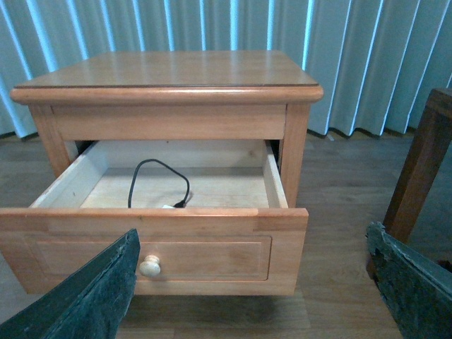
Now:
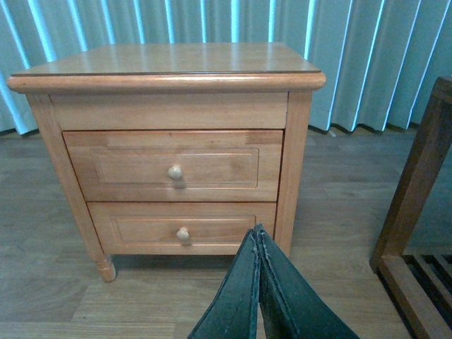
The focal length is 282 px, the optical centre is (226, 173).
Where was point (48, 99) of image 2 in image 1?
[50, 110]
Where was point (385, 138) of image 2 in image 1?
[382, 143]
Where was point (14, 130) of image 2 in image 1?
[14, 133]
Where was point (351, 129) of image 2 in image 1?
[349, 133]
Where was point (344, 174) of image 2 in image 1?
[342, 179]
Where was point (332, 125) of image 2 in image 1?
[330, 129]
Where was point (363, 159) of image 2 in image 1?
[360, 164]
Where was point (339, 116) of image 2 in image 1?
[337, 120]
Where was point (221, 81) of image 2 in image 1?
[220, 94]
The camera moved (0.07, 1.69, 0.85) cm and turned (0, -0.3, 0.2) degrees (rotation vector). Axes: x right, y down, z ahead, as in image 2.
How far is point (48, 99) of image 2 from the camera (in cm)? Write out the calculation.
Match in image 1: (50, 110)
Lens distortion: small
With the camera's turn undone = (50, 110) rotated by (0, 0.3, -0.2) degrees = (52, 111)
Disparity in y = 111 - 99 = 12 px
Pixels from centre = 111 - 173 = -62 px
Depth = (focal length · move down - pixels from centre · move ahead) / disparity = (282 · 1.69 - (-62) · 0.85) / 12 = (476.58 - (-52.7)) / 12 = 529.28 / 12 = 44.1 cm
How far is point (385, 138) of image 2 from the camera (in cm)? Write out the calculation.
Match in image 1: (382, 143)
Lens distortion: small
With the camera's turn undone = (382, 143) rotated by (0, 0.3, -0.2) degrees = (384, 142)
Disparity in y = 142 - 138 = 4 px, too small to triangulate
Depth ≈ 133.1 cm
